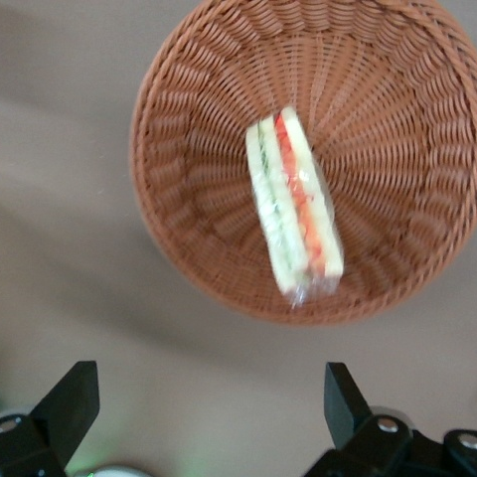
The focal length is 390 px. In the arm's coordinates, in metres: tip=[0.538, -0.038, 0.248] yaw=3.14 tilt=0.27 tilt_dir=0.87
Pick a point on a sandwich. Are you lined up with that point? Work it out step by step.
Sandwich: at (292, 208)
Where the gripper would land: (271, 208)
Gap right in the picture: about 0.024 m
Gap up in the picture: about 0.028 m
Picture right, in the arm's axes = (cos(yaw), sin(yaw)) = (cos(3.14), sin(3.14)) = (-1.000, 0.002)
Picture up, in the arm's axes = (-sin(yaw), cos(yaw)) = (-0.002, -1.000)
Move = gap right * picture right + gap up * picture up = 0.024 * (-1.000, 0.002) + 0.028 * (-0.002, -1.000) = (-0.024, -0.028) m
Goal = tip + move = (0.538, -0.038) + (-0.024, -0.028) = (0.514, -0.066) m
Length of the move = sqrt((-0.024)^2 + (-0.028)^2) = 0.037 m
Lined up (within 0.02 m)? 0.037 >= 0.02, so no
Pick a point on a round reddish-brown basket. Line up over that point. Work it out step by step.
Round reddish-brown basket: at (399, 119)
Where the gripper would land: (271, 208)
Gap right in the picture: about 0.109 m
Gap up in the picture: about 0.086 m
Picture right, in the arm's axes = (cos(yaw), sin(yaw)) = (cos(3.14), sin(3.14)) = (-1.000, 0.002)
Picture up, in the arm's axes = (-sin(yaw), cos(yaw)) = (-0.002, -1.000)
Move = gap right * picture right + gap up * picture up = 0.109 * (-1.000, 0.002) + 0.086 * (-0.002, -1.000) = (-0.109, -0.086) m
Goal = tip + move = (0.538, -0.038) + (-0.109, -0.086) = (0.429, -0.124) m
Length of the move = sqrt((-0.109)^2 + (-0.086)^2) = 0.139 m
Lined up to begin with (within 0.02 m)? 0.139 >= 0.02, so no
